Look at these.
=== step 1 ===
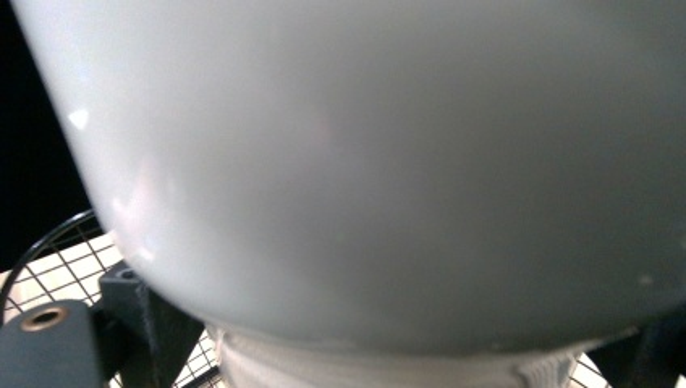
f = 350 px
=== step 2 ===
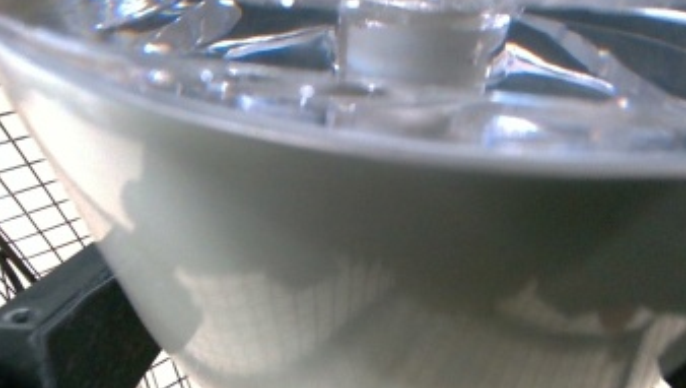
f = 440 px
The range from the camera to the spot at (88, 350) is six centimetres.
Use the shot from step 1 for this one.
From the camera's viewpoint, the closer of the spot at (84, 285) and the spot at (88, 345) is the spot at (88, 345).
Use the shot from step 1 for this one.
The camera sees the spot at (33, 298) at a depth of thirty-seven centimetres.
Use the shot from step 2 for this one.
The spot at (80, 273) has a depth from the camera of seven centimetres.
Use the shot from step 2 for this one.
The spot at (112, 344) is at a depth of seven centimetres.
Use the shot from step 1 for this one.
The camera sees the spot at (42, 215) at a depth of forty-two centimetres.
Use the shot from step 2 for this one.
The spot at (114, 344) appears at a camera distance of seven centimetres.
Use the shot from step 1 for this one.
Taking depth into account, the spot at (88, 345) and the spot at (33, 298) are forty-two centimetres apart.
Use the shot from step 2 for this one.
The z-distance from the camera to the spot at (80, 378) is six centimetres.
